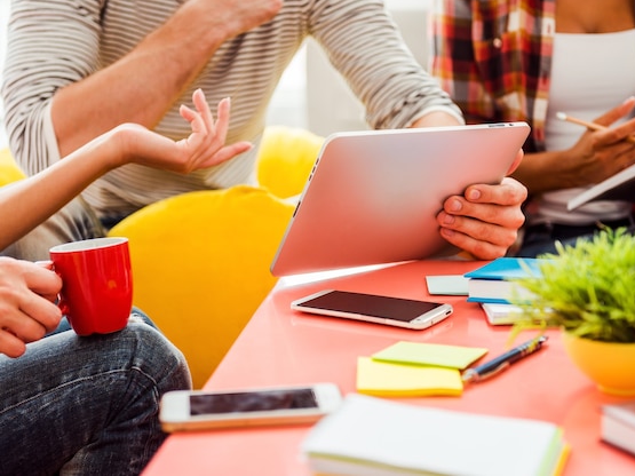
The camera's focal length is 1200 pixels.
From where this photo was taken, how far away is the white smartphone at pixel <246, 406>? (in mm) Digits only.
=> 1032
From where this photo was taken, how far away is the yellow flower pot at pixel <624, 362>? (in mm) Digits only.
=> 1025
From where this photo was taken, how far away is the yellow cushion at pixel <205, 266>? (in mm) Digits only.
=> 1960
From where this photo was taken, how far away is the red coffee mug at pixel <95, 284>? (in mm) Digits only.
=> 1270
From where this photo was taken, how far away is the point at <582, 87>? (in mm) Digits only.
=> 2206
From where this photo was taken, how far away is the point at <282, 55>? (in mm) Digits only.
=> 2058
